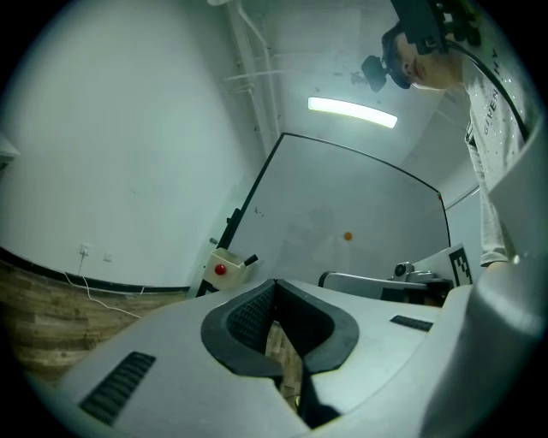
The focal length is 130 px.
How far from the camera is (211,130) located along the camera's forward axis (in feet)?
5.055

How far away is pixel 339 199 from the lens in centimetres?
54.9

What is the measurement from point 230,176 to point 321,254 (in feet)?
7.442

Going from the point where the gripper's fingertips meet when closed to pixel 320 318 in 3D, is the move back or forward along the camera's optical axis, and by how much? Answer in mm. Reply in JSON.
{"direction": "back", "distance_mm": 50}

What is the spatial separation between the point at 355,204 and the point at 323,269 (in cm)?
33.5

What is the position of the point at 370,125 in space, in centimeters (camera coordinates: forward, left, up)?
(169.9, -173.4, 167.4)

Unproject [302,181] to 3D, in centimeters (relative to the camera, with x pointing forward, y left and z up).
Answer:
(59.0, -13.7, 17.3)

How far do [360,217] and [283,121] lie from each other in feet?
8.753

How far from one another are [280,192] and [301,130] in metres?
2.504

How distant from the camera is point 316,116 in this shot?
198.8 centimetres

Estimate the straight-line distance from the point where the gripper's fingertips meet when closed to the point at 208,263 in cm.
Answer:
34.3

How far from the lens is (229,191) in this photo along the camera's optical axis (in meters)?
2.391

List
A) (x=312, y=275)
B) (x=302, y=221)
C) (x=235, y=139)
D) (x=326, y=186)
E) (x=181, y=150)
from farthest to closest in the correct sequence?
(x=235, y=139) → (x=181, y=150) → (x=326, y=186) → (x=302, y=221) → (x=312, y=275)

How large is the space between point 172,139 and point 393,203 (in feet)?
6.675

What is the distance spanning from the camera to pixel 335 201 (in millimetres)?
546

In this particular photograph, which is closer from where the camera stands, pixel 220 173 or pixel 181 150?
pixel 181 150

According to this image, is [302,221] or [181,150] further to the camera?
[181,150]

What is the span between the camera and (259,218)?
528 millimetres

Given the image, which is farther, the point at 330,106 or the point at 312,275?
the point at 330,106

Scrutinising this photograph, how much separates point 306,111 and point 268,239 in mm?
2620

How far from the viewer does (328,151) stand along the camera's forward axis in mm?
668

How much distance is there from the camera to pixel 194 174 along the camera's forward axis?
62.14 inches

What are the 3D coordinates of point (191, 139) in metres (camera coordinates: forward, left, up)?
(1.332, 1.046, 0.999)

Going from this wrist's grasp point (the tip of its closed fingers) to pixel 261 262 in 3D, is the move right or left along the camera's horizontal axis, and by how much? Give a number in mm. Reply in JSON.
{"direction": "left", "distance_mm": 53}

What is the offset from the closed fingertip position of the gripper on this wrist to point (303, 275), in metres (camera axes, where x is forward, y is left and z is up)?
(0.329, -0.100, -0.153)

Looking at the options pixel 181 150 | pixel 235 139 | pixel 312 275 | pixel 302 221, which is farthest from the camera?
pixel 235 139

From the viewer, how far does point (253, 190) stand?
1.906 ft
